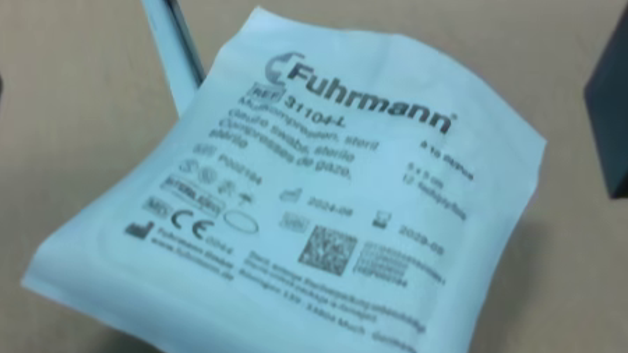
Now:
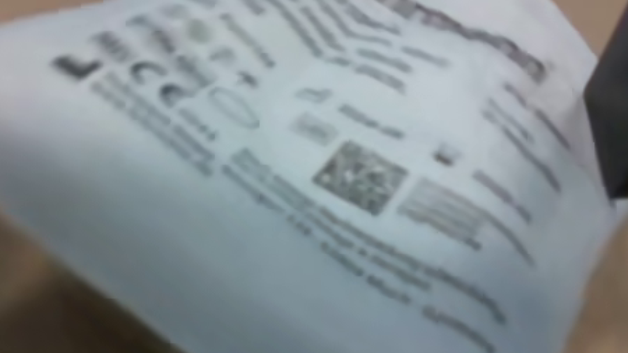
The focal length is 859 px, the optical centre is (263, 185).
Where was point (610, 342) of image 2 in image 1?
[500, 351]
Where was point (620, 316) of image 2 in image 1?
[511, 332]
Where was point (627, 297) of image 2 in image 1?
[518, 319]
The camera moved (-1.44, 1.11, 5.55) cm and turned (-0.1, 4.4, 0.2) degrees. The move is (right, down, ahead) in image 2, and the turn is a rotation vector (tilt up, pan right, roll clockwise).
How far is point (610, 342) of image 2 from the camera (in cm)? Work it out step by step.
In image 1: (500, 351)
Lens distortion: small
With the camera's turn undone = (500, 351) rotated by (0.1, -4.4, -0.2) degrees = (431, 346)
Shift in x = 431 - 610 = -179 px
Pixels from centre = 431 - 263 = 168 px
Depth = (focal length * move right - pixels from centre * move ahead) / shift = (859 * (-1.44) - 168 * 5.55) / (-179) = (-1236.96 - 932.4) / (-179) = -2169.36 / (-179) = 12.1 cm
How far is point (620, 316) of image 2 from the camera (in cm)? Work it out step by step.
In image 1: (511, 332)
Lens distortion: small
With the camera's turn undone = (511, 332) rotated by (0.1, -4.4, -0.2) degrees = (441, 327)
Shift in x = 441 - 620 = -179 px
Pixels from centre = 441 - 263 = 178 px
Depth = (focal length * move right - pixels from centre * move ahead) / shift = (859 * (-1.44) - 178 * 5.55) / (-179) = (-1236.96 - 987.9) / (-179) = -2224.86 / (-179) = 12.4 cm
